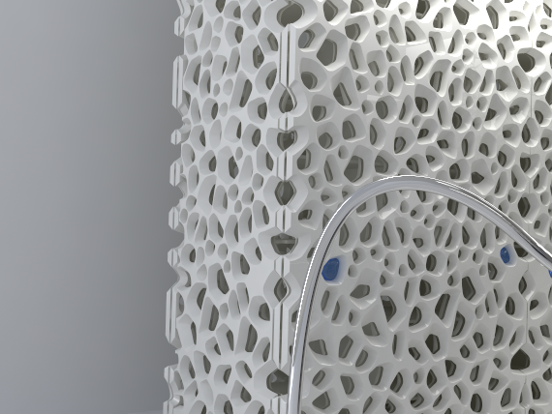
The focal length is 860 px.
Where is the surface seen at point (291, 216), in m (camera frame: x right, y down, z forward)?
(0.08, 0.05, 4.54)

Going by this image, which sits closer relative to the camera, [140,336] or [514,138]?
[514,138]

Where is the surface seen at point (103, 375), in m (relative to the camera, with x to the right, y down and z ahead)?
(-1.29, 1.26, 6.34)

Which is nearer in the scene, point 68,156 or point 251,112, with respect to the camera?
point 251,112

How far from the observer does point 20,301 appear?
19.5 feet

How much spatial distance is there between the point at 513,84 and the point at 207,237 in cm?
227

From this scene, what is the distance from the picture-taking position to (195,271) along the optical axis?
17.2 ft

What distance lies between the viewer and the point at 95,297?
630cm

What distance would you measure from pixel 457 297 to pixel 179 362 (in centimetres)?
177

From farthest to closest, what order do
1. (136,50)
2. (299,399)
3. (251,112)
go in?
(136,50)
(251,112)
(299,399)

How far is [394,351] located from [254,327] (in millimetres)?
952

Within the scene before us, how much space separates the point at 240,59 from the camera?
4958 millimetres

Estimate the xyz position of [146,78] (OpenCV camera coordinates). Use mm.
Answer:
(-998, -988, 6586)

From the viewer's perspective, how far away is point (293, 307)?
4.55 m

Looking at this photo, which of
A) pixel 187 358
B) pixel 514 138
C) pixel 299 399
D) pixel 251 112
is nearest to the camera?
pixel 299 399

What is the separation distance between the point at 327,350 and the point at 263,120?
52.4 inches

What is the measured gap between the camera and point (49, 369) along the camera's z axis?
608 centimetres

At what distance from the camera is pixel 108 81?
21.0ft

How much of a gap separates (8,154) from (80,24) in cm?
112

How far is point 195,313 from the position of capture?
207 inches

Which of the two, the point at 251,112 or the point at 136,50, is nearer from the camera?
the point at 251,112

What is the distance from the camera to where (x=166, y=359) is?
6.67 m

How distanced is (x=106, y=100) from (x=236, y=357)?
2465mm
